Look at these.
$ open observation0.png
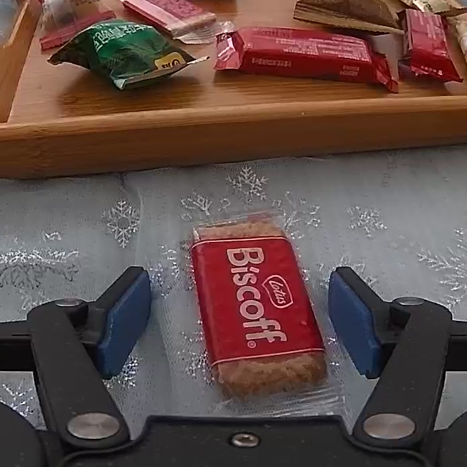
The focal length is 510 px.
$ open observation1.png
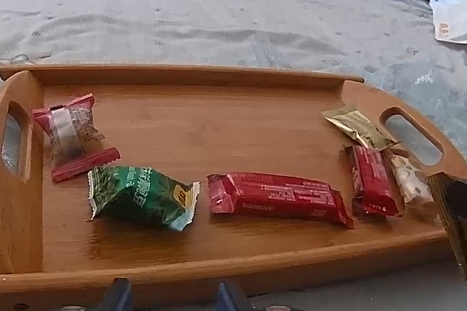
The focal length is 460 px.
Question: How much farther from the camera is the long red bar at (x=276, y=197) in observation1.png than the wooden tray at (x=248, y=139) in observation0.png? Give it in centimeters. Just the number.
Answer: 7.5

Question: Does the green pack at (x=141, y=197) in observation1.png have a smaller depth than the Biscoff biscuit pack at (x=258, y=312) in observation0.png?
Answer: no

